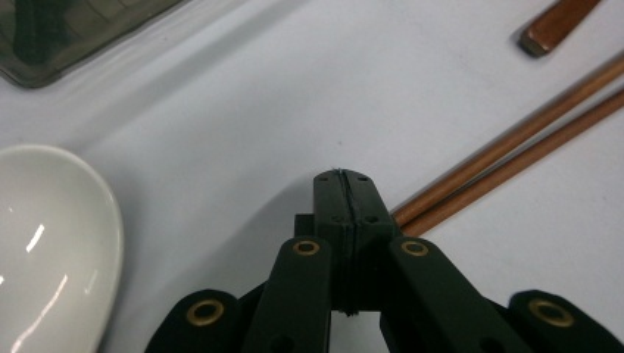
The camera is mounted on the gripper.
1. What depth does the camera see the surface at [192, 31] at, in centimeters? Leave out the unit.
13.3
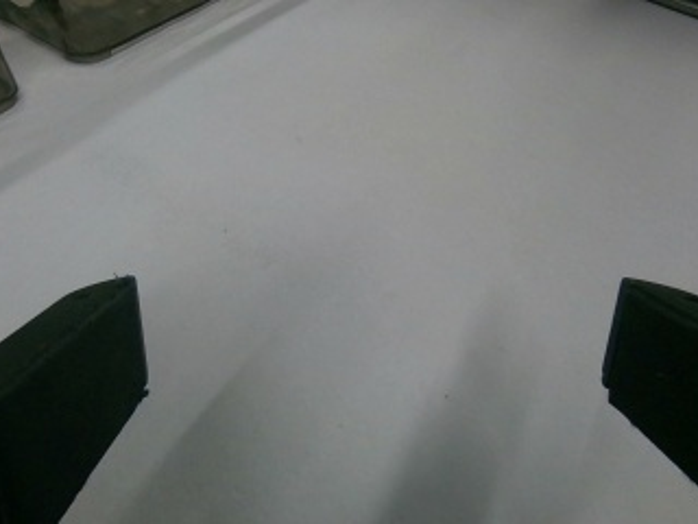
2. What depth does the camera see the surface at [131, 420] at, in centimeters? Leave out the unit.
11.1
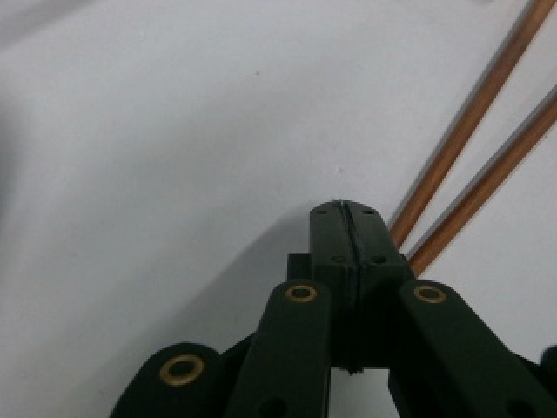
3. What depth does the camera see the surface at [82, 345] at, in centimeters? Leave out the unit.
10.4
